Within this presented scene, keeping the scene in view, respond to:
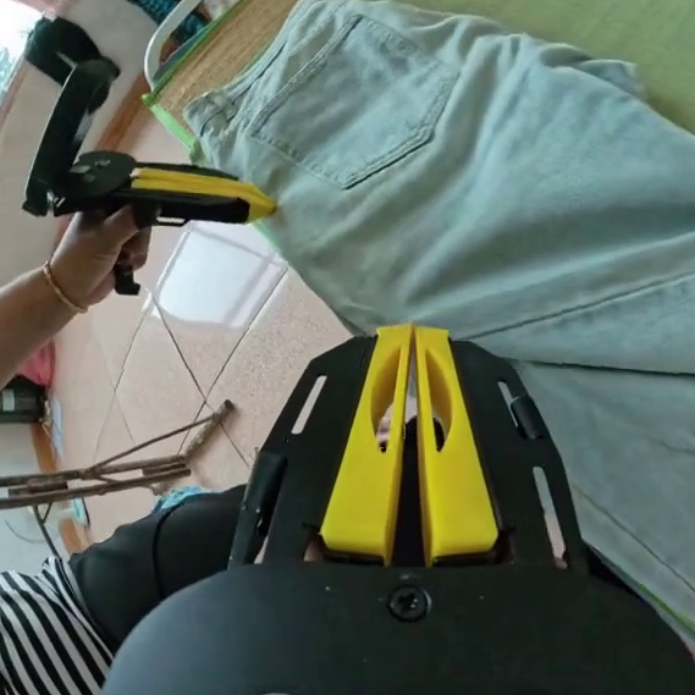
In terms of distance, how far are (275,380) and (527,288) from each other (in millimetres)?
1028

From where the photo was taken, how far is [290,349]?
115.5cm

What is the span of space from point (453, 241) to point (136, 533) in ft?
1.378

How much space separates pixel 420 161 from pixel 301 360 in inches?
34.65

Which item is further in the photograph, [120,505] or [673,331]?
[120,505]

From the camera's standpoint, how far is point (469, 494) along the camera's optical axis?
6.5cm

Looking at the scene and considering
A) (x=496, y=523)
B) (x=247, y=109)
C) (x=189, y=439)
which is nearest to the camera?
(x=496, y=523)

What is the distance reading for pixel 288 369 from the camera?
3.778 feet

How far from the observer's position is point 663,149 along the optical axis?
0.157 meters

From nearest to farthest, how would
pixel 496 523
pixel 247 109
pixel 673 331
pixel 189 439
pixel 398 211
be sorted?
1. pixel 496 523
2. pixel 673 331
3. pixel 398 211
4. pixel 247 109
5. pixel 189 439

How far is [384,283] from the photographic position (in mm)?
307

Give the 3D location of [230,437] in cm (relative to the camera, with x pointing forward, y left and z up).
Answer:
(127.6, 45.8, -34.2)

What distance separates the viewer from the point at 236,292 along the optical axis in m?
1.320

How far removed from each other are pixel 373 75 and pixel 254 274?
3.330ft

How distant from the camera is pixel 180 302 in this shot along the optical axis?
4.987 feet

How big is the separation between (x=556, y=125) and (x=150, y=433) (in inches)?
74.74

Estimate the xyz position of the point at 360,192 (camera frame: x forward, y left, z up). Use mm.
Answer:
(327, -10, 156)

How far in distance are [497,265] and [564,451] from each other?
0.155 meters

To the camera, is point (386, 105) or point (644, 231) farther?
point (386, 105)

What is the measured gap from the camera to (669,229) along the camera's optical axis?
16.8 centimetres

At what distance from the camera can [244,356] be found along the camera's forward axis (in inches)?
49.70

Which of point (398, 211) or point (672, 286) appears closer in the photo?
point (672, 286)

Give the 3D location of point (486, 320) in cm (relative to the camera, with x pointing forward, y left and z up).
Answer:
(25.6, -11.0, 2.1)
